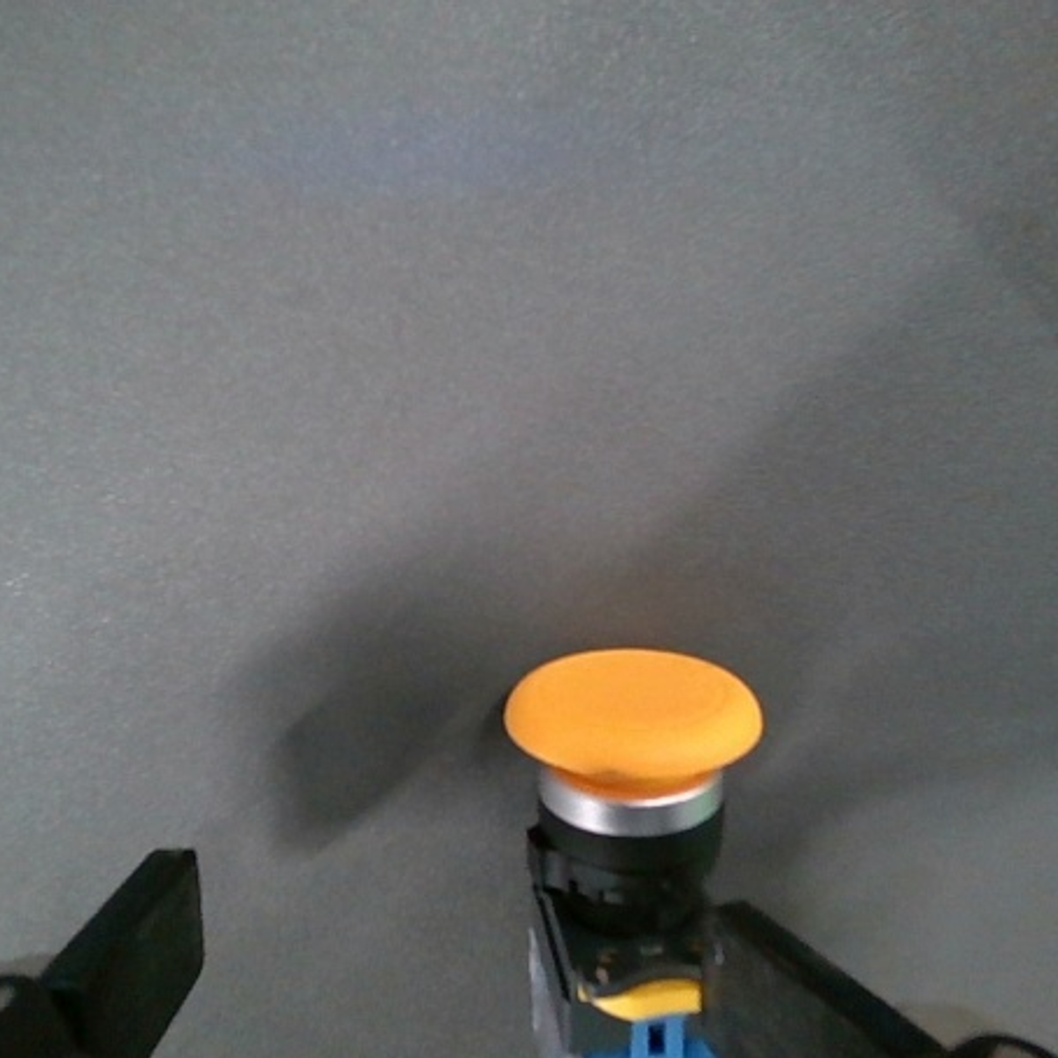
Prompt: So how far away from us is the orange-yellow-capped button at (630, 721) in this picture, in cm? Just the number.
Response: 12.9

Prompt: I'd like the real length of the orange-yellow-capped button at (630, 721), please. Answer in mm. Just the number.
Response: 37

